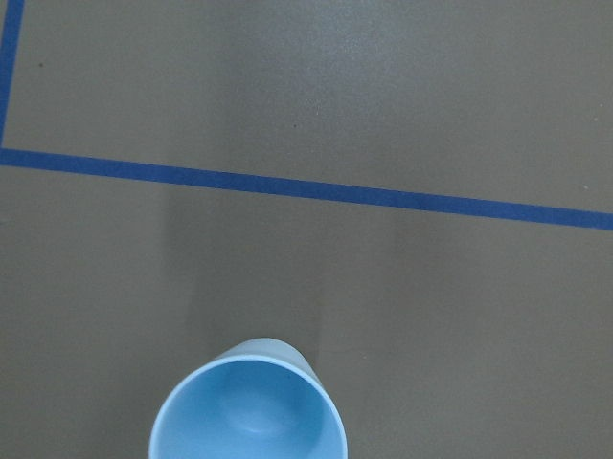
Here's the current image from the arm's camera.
Query: What depth would a depth sensor at the camera report for point column 324, row 241? A rough figure will do.
Result: 239 mm
Query: Check whether the distance from the camera to point column 529, row 142 exceeds 100 mm.
Result: yes
Query: For this image, determine the depth of point column 602, row 421. A rough figure will do.
Result: 242 mm
Query: Work out how far point column 386, row 74 is from the camera's viewpoint. A rough figure will do.
Result: 242 mm
Query: From where this photo was taken, how far away is point column 69, row 158? A rough figure will do.
Result: 235 mm
Query: How far off is point column 336, row 164 from whoever took this picture? A rough figure will do.
Result: 240 mm
Query: Report the depth value at point column 161, row 303. A rough figure will do.
Result: 235 mm
